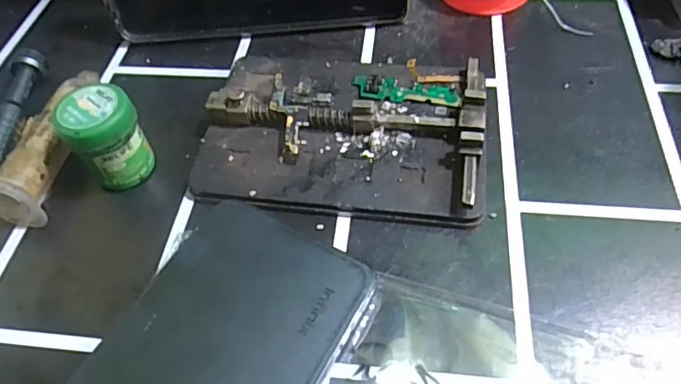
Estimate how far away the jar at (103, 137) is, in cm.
22.7
